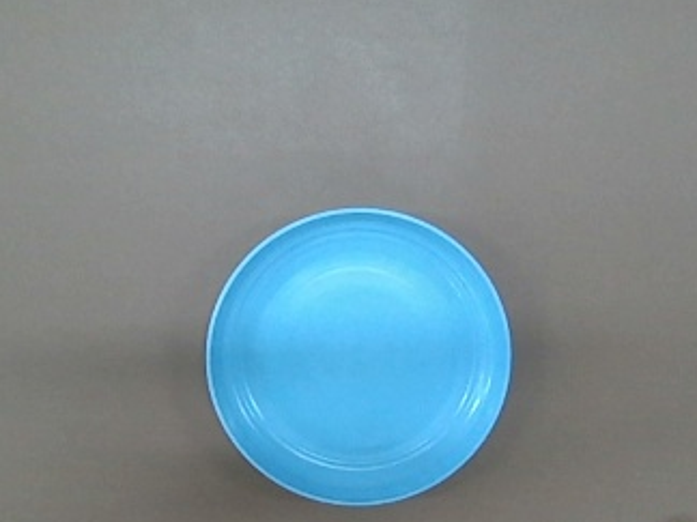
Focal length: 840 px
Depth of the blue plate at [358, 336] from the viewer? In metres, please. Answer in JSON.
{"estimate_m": 0.557}
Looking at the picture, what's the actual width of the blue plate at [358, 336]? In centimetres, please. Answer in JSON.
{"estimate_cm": 19.7}
